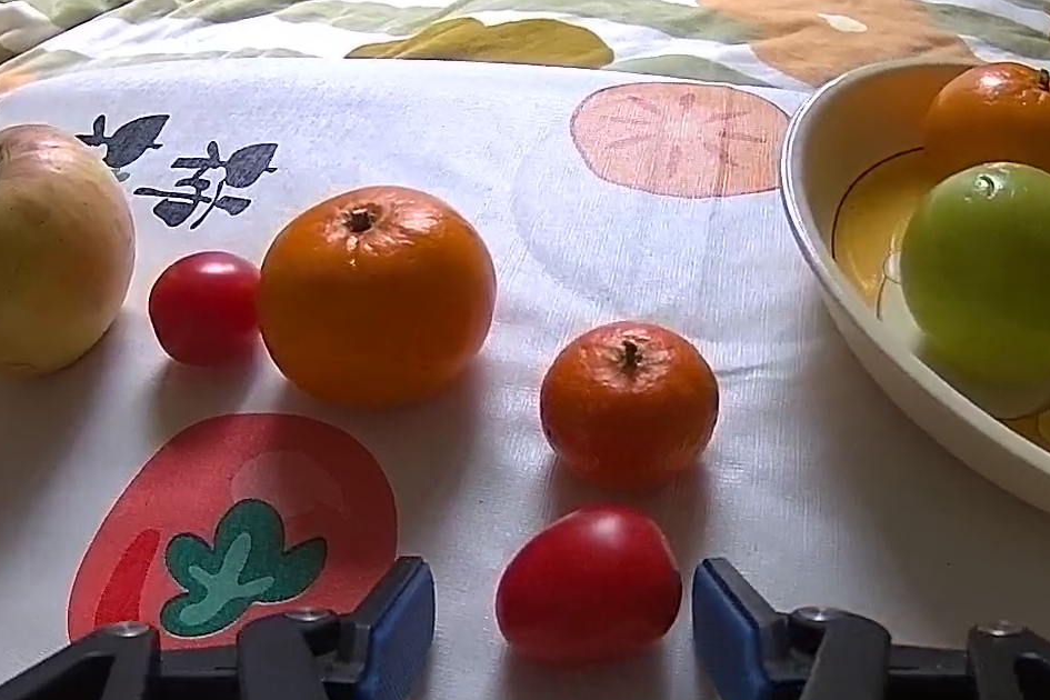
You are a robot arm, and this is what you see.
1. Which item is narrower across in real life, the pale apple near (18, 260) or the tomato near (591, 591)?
the tomato
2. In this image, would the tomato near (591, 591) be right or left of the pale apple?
right
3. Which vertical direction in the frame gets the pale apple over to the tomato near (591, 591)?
down
